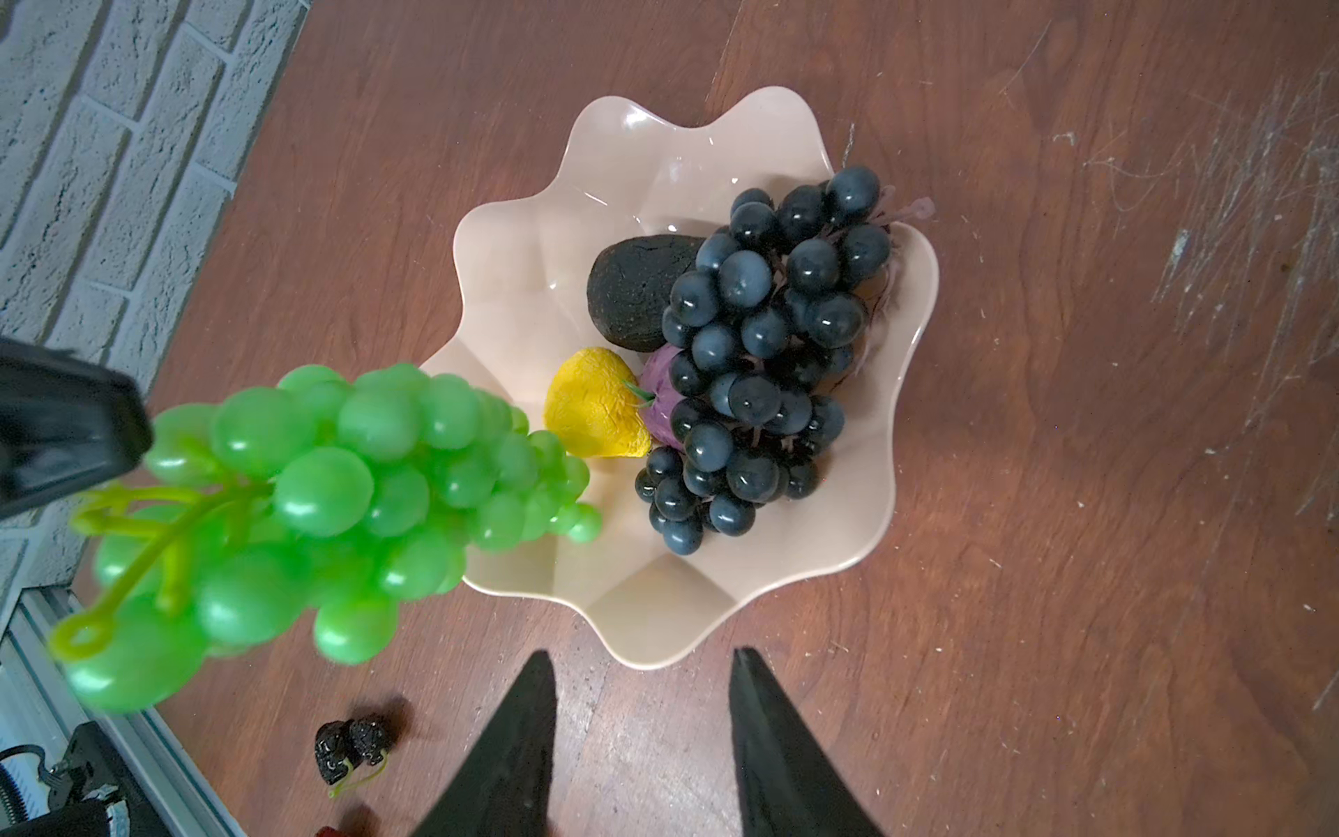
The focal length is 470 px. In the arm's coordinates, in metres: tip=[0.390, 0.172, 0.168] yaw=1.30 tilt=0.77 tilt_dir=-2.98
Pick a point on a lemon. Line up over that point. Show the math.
Lemon: at (593, 405)
Spot straight below the gripper: (738, 595)
Error right in the picture ≈ -0.068 m
Error up in the picture ≈ 0.081 m
Picture right, in the arm's axes = (cos(yaw), sin(yaw)) = (cos(1.30), sin(1.30)) = (0.267, 0.964)
Picture up, in the arm's axes = (-sin(yaw), cos(yaw)) = (-0.964, 0.267)
Move = error right · picture right + error up · picture up = -0.068 · (0.267, 0.964) + 0.081 · (-0.964, 0.267) = (-0.096, -0.044) m
New position = tip + move = (0.390, 0.172) + (-0.096, -0.044) = (0.294, 0.128) m
Distance to move = √((-0.096)² + (-0.044)²) = 0.106 m
Lined up before moving (within 0.02 m)? 0.106 ≥ 0.02, so no
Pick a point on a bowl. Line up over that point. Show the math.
Bowl: at (648, 176)
Spot straight below the gripper: (738, 595)
Error right in the picture ≈ -0.042 m
Error up in the picture ≈ 0.202 m
Picture right, in the arm's axes = (cos(yaw), sin(yaw)) = (cos(1.30), sin(1.30)) = (0.267, 0.964)
Picture up, in the arm's axes = (-sin(yaw), cos(yaw)) = (-0.964, 0.267)
Move = error right · picture right + error up · picture up = -0.042 · (0.267, 0.964) + 0.202 · (-0.964, 0.267) = (-0.206, 0.013) m
New position = tip + move = (0.390, 0.172) + (-0.206, 0.013) = (0.184, 0.185) m
Distance to move = √((-0.206)² + 0.013²) = 0.206 m
Lined up before moving (within 0.02 m)? 0.206 ≥ 0.02, so no
